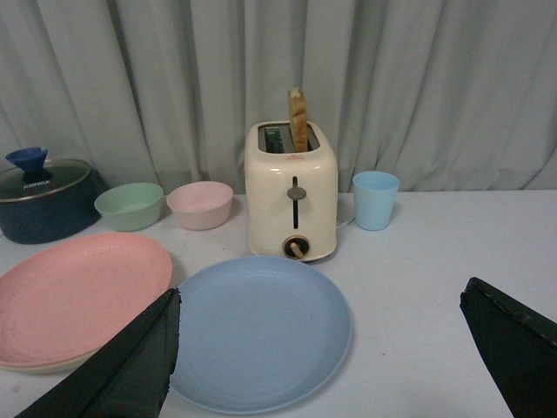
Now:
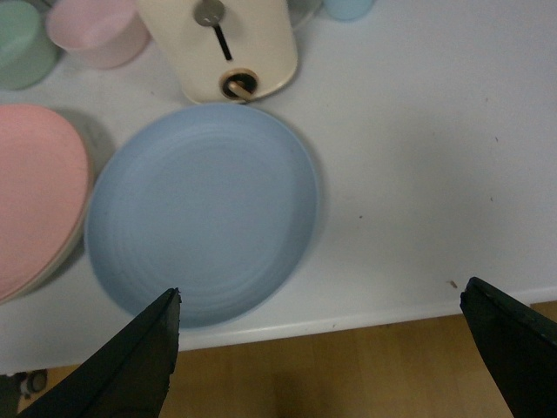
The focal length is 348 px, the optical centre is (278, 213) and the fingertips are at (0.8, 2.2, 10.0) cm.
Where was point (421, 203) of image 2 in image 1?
[436, 351]
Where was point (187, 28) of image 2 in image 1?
[277, 201]
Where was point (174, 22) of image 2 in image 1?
[270, 196]
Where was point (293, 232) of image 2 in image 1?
[326, 355]
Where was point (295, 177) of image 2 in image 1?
[331, 315]
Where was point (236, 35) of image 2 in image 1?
[305, 212]
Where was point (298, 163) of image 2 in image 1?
[335, 308]
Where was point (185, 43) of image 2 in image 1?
[270, 211]
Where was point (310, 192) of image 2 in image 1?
[343, 329]
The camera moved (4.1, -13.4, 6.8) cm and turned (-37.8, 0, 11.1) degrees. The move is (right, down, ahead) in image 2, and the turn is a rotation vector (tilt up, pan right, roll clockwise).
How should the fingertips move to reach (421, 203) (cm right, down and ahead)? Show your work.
Same point in image 1: (436, 351)
Lens distortion: small
With the camera's turn undone = (436, 351) rotated by (37.8, 0, -11.1) degrees = (436, 80)
Parallax in y = 80 - 203 = -123 px
Pixels from centre = 80 - 213 = -133 px
Depth = (focal length * move down - pixels from centre * move ahead) / parallax = (348 * (-13.4) - (-133) * 6.8) / (-123) = (-4663.2 - (-904.4)) / (-123) = -3758.8 / (-123) = 30.6 cm
Right of the camera = (x - centre x) * depth / focal length = (421 - 278) * 30.6 / 348 = 12.6 cm
Down from the camera = (y - centre y) * depth / focal length = (203 - 213) * 30.6 / 348 = -0.9 cm
From the fingertips = (right, down, depth) - fingertips = (12.6, -0.9, 30.6) - (0.8, 2.2, 10.0) = (11.8, -3.1, 20.6) cm
Between the fingers? no
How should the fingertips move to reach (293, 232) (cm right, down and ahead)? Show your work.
Same point in image 1: (326, 355)
Lens distortion: small
With the camera's turn undone = (326, 355) rotated by (37.8, 0, -11.1) degrees = (328, 106)
Parallax in y = 106 - 232 = -126 px
Pixels from centre = 106 - 213 = -107 px
Depth = (focal length * move down - pixels from centre * move ahead) / parallax = (348 * (-13.4) - (-107) * 6.8) / (-126) = (-4663.2 - (-727.6)) / (-126) = -3935.6 / (-126) = 31.2 cm
Right of the camera = (x - centre x) * depth / focal length = (293 - 278) * 31.2 / 348 = 1.3 cm
Down from the camera = (y - centre y) * depth / focal length = (232 - 213) * 31.2 / 348 = 1.7 cm
From the fingertips = (right, down, depth) - fingertips = (1.3, 1.7, 31.2) - (0.8, 2.2, 10.0) = (0.5, -0.5, 21.2) cm
Between the fingers? no
